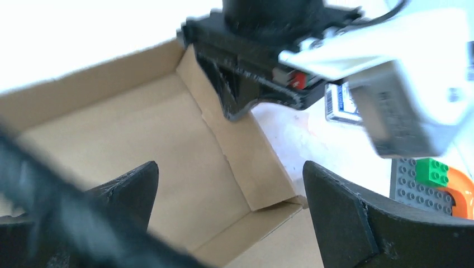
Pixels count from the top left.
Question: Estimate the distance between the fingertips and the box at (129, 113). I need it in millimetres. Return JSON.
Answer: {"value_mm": 164}

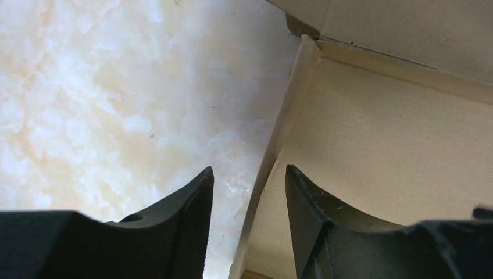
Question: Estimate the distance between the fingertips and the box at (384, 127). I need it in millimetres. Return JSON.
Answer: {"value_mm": 97}

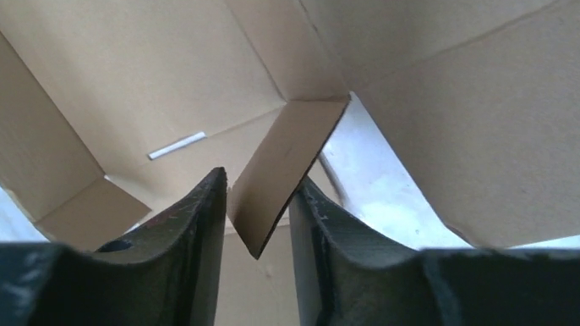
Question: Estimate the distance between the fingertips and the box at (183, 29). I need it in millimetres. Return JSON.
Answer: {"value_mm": 84}

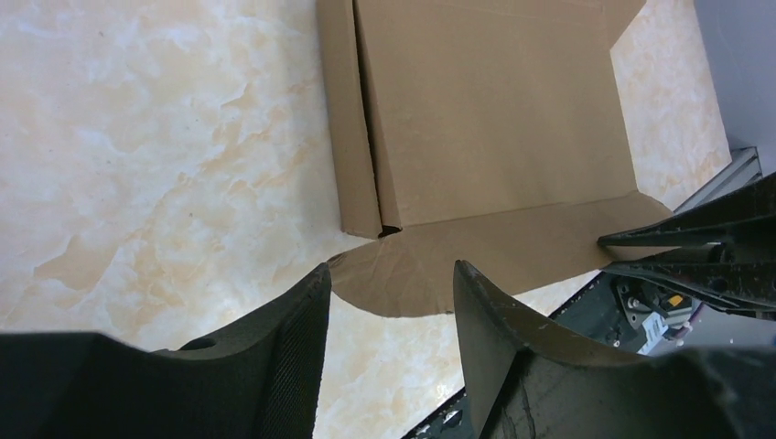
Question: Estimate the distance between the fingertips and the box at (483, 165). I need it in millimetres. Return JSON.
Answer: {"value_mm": 158}

